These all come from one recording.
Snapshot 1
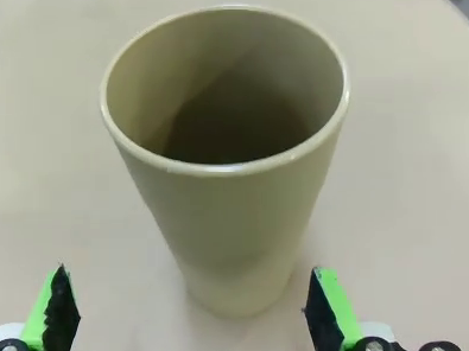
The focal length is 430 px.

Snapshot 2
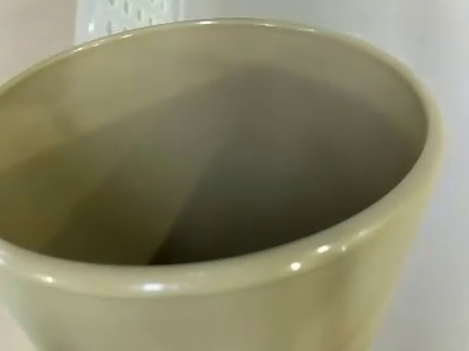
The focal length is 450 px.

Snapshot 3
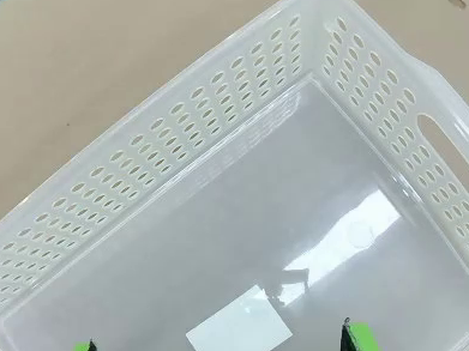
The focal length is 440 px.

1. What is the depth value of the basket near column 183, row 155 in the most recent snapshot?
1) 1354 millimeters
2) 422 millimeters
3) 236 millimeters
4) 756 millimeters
3
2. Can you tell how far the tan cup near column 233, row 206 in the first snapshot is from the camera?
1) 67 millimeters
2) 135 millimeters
2
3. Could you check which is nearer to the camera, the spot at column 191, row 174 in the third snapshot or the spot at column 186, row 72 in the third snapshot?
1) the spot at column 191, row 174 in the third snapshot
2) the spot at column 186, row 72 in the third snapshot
2
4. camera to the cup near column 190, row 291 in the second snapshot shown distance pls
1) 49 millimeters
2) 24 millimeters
1
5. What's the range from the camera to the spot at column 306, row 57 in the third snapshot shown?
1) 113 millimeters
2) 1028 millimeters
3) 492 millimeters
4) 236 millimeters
4
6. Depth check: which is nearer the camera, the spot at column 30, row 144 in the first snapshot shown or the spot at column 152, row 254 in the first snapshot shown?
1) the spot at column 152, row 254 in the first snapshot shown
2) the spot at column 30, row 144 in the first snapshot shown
1
